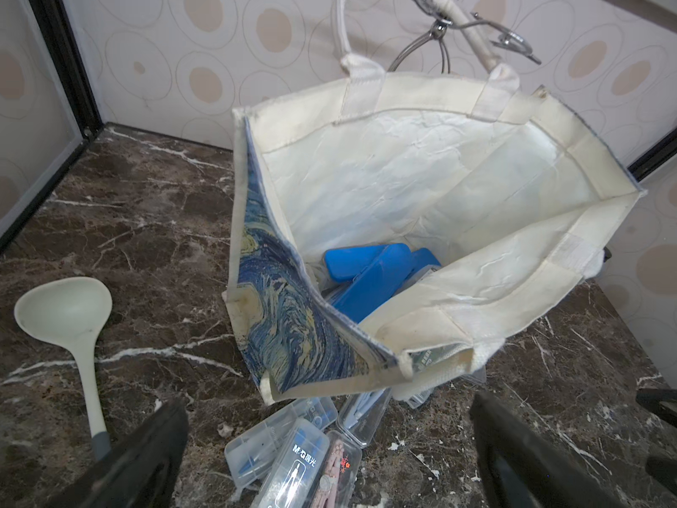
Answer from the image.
The range from the camera to the surface at (x=514, y=91) is 28.3 cm.
distance from the surface at (x=445, y=135) to the surface at (x=580, y=142) is roughly 15.1 cm
distance from the surface at (x=195, y=204) to the surface at (x=664, y=317) is roughly 99.5 cm
Going straight from the surface at (x=510, y=216) to the surface at (x=311, y=446) covers 37.0 cm.
Of the two, the surface at (x=311, y=446) and the surface at (x=195, y=204), the one nearest the camera is the surface at (x=311, y=446).
The camera is separated from the surface at (x=664, y=317) by 65.1 cm.
The depth of the surface at (x=510, y=216) is 39.9 cm.
